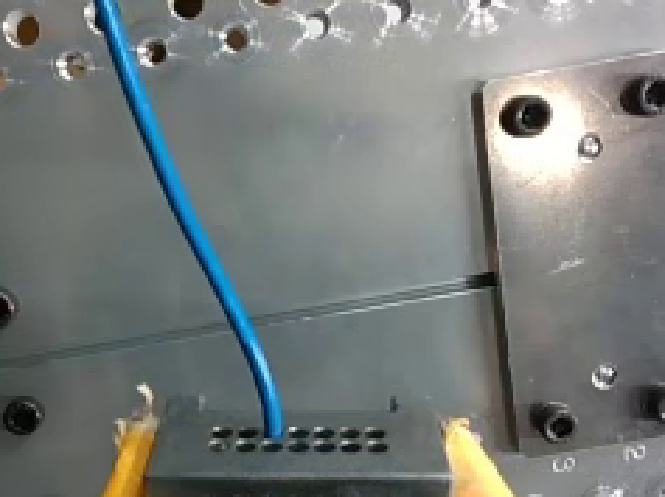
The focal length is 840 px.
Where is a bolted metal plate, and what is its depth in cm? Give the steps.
Position in the image: (593, 245)
Endpoints: (578, 65), (603, 441)
Size in pixels = sqrt((603 - 578)^2 + (441 - 65)^2) = 377 px
Physical size: about 9.8 cm
Depth = focal length * physical size / size in pixels = 840 * 9.8 / 377 = 21.8 cm
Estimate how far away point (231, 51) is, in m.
0.207
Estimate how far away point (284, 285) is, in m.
0.222
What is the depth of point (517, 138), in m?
0.212
